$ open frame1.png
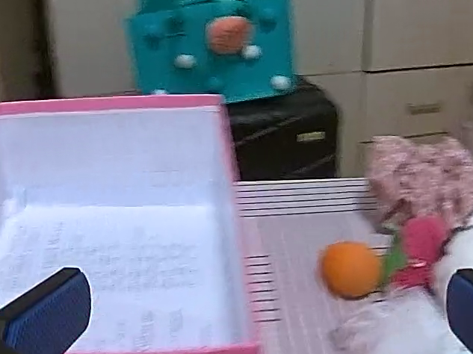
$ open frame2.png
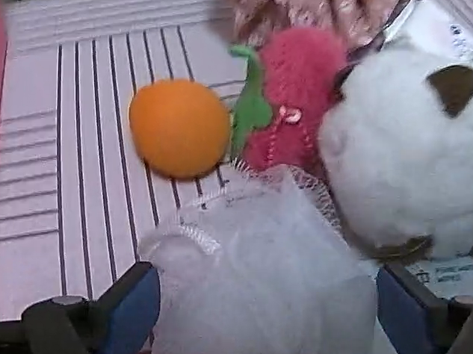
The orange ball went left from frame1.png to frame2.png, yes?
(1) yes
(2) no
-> (1) yes
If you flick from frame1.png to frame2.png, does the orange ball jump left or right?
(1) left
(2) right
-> (1) left
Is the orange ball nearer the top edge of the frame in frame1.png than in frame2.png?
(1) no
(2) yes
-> (1) no
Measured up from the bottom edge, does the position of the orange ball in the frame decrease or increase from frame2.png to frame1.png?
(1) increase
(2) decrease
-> (2) decrease
